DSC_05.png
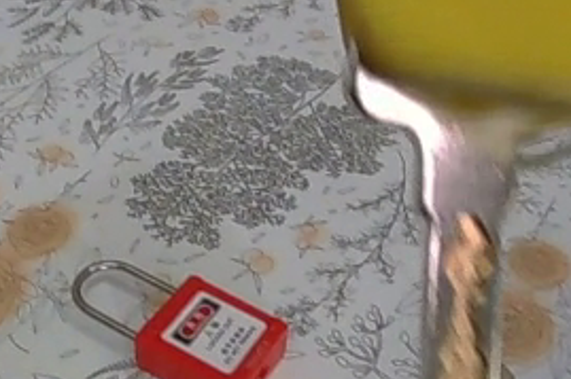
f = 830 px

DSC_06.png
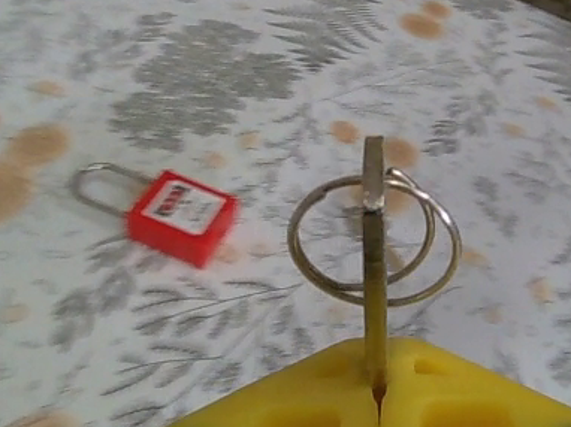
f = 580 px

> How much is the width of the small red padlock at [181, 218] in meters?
about 0.039m
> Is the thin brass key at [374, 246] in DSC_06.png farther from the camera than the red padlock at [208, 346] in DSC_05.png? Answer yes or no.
no
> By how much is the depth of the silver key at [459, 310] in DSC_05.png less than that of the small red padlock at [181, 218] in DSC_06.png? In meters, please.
0.213m
